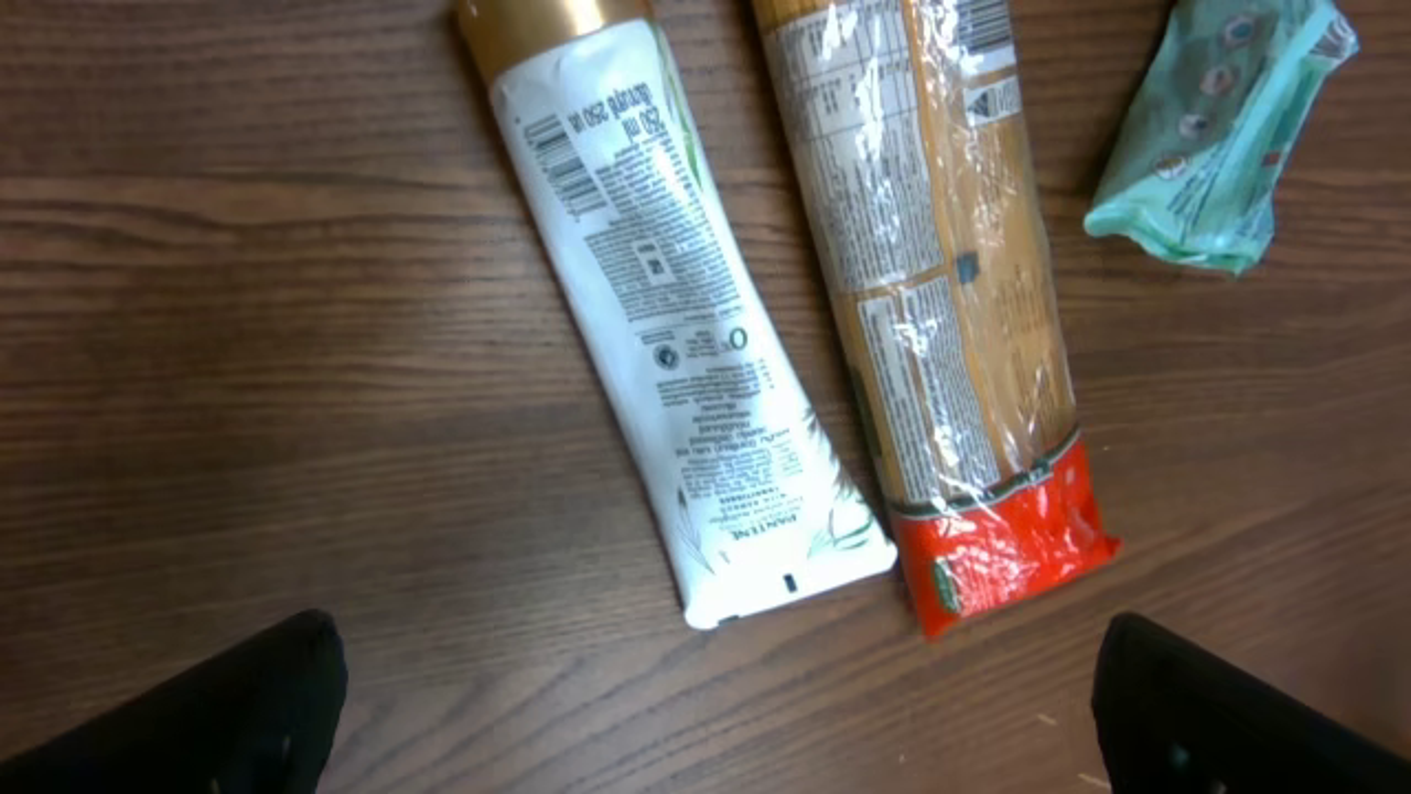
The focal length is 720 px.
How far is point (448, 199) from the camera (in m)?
0.208
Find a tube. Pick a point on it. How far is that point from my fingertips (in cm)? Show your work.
Where the fingertips would meet: pixel (701, 653), depth ≈ 9.5 cm
Tube: pixel (671, 331), depth ≈ 20.5 cm
Forward = object depth - fingertip depth = 20.5 - 9.5 = 11.0 cm
Right of the fingertips ≈ -1.0 cm
Down from the fingertips ≈ -5.3 cm
Total distance = √(forward² + right² + down²) = √(11.0² + (-1.0)² + (-5.3)²) = 12.3 cm
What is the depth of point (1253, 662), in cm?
37.9
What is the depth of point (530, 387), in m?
0.227
